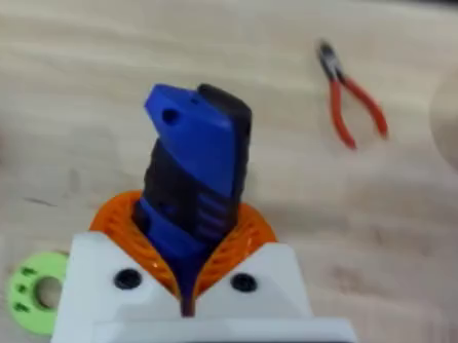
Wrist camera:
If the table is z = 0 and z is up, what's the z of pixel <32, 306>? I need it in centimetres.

2.1

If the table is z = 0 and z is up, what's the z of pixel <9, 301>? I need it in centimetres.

1.9

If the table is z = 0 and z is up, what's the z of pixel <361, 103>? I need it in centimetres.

0.0

